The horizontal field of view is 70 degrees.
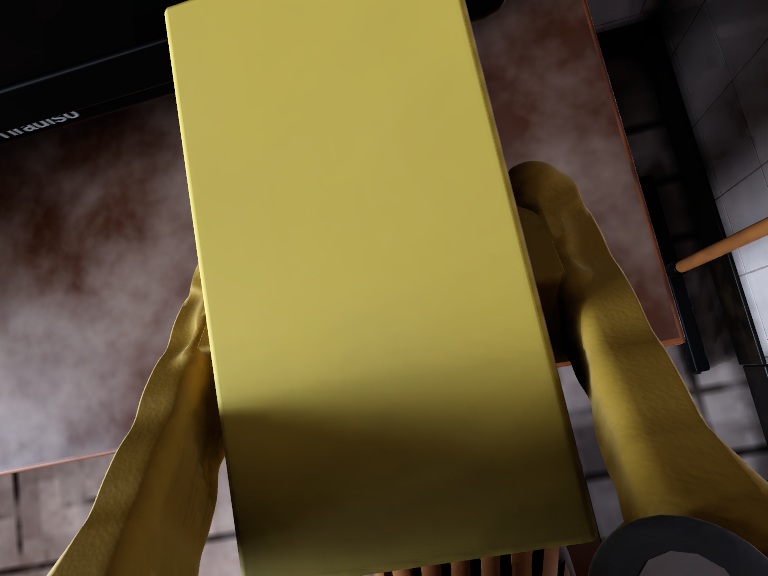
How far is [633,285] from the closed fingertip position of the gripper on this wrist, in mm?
169

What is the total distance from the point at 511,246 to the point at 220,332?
0.052 m

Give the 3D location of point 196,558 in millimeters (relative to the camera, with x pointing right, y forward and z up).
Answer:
(-30, 87, -43)

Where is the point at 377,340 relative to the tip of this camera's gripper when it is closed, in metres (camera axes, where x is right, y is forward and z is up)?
(-0.002, -0.045, -0.017)

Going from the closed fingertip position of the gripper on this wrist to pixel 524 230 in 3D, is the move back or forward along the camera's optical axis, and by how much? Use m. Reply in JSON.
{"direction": "back", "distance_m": 0.028}

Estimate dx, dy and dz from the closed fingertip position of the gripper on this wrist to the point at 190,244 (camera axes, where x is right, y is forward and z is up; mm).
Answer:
(-108, 168, 16)

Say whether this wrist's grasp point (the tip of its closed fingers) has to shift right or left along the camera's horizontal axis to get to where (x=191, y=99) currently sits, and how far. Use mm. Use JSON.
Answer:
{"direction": "left", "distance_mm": 37}

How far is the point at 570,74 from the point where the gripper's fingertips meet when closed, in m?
0.198

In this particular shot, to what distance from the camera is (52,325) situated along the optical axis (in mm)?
312

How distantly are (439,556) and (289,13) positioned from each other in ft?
0.323

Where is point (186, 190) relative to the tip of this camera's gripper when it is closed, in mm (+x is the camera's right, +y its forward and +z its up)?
(-112, 173, 47)

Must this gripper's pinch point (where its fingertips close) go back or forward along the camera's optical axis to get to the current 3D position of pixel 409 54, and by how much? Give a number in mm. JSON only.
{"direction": "back", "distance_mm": 38}

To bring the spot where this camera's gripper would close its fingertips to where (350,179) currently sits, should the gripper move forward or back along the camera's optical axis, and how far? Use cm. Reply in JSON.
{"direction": "back", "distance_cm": 4.0}

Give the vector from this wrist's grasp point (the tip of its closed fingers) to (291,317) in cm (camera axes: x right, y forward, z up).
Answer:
(-1.7, -4.1, -1.4)

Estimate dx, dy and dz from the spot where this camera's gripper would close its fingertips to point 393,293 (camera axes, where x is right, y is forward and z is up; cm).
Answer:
(0.1, -4.4, -0.9)

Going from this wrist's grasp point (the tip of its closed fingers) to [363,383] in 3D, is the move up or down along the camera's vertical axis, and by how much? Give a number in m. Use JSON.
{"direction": "down", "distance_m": 0.024}

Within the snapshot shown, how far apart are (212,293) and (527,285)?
0.054 meters

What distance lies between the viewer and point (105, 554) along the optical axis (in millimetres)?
74

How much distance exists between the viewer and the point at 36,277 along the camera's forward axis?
12.55 inches

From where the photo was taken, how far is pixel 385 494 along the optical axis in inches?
3.43
